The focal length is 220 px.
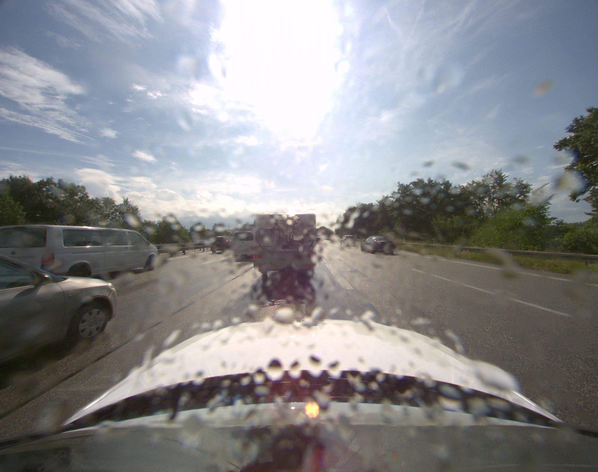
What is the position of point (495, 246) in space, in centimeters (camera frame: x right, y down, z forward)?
(1302, 75, 1515)

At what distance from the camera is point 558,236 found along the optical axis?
12333 millimetres

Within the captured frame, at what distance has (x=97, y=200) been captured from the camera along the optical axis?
39214 mm

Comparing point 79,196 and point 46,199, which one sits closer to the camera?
point 46,199

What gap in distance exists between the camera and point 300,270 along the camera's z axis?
26.2 feet

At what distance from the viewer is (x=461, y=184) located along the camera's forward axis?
3000 cm

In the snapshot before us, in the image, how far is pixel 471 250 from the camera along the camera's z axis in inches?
571

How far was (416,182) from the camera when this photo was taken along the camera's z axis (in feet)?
94.8

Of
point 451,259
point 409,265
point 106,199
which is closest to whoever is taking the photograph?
point 409,265

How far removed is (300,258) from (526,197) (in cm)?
3275

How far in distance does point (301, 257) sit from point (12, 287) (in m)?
5.91

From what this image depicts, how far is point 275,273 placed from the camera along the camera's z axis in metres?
7.50

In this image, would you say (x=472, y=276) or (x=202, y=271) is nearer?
(x=472, y=276)

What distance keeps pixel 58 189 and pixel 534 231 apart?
58247mm

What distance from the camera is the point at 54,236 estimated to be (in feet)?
21.6

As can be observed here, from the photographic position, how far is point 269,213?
7.81 metres

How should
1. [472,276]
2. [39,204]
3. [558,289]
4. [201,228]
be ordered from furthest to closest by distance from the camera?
[201,228]
[39,204]
[472,276]
[558,289]

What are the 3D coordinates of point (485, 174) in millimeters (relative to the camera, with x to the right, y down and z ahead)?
(23946, -7804, 29456)

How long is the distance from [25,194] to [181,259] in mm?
35101

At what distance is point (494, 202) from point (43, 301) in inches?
1613

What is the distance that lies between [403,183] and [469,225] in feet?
39.8

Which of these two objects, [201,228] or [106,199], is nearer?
[106,199]

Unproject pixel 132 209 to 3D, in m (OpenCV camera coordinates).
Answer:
(-38.03, -5.50, 49.77)
